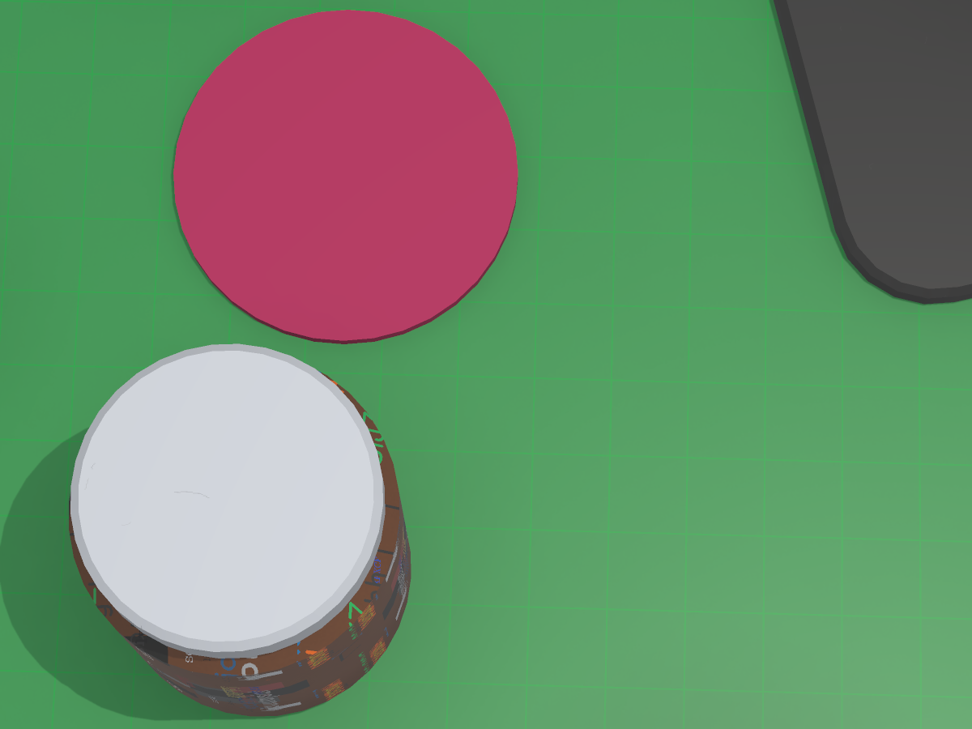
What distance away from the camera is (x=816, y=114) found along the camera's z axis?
77.1 centimetres

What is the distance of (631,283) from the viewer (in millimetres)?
772

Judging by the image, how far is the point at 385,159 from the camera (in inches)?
30.52

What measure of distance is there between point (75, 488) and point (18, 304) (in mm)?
133

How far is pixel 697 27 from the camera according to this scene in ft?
2.583

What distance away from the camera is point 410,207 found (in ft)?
2.534

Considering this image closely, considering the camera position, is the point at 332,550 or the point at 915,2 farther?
the point at 915,2

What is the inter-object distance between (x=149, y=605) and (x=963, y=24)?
27.8 centimetres

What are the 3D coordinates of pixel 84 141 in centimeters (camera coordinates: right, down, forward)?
(-10.6, -5.9, 78.1)

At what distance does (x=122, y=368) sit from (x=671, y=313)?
14.4cm

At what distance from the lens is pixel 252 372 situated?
2.147ft

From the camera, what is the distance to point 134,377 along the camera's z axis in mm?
656

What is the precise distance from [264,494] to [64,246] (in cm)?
15.3

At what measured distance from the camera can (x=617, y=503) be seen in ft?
2.488

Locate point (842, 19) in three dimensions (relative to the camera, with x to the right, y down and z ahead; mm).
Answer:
(94, -91, 777)

